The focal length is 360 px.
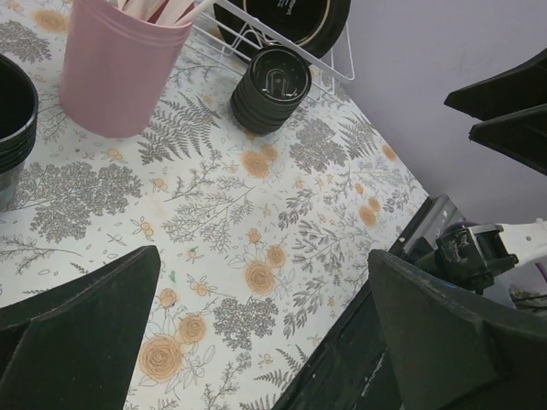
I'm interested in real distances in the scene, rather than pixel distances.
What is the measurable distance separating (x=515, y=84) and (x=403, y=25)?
17.89 inches

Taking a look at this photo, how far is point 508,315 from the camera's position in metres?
0.080

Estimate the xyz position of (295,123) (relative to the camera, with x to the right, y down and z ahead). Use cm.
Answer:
(3.8, -14.1, 62.8)

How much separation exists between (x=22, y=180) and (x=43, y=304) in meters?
0.317

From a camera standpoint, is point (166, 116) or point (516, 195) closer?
point (166, 116)

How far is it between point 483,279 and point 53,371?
20.78 inches

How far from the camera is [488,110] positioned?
34.6 cm

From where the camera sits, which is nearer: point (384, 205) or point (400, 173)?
point (384, 205)

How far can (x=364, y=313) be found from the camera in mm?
501

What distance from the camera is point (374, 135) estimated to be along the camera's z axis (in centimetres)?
76.7

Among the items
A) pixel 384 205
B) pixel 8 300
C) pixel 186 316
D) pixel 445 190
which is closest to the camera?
pixel 8 300

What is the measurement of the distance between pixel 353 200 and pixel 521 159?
13.55 inches

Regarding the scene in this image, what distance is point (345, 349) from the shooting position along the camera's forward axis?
454 millimetres

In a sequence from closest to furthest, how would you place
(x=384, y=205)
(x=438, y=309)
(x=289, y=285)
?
1. (x=438, y=309)
2. (x=289, y=285)
3. (x=384, y=205)

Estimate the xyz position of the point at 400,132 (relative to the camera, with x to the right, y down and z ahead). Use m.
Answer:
(0.281, -0.159, 0.800)

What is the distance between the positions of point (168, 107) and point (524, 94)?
15.83 inches

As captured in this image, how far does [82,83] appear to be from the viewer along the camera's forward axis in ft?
1.172

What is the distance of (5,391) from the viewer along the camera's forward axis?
2.43 inches

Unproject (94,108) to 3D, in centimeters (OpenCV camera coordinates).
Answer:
(-18.9, -10.2, 37.6)

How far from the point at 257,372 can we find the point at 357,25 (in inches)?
27.79

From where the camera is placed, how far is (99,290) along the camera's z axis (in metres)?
0.096

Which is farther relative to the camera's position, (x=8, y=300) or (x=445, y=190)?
(x=445, y=190)

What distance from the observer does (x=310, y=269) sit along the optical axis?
48.3 cm
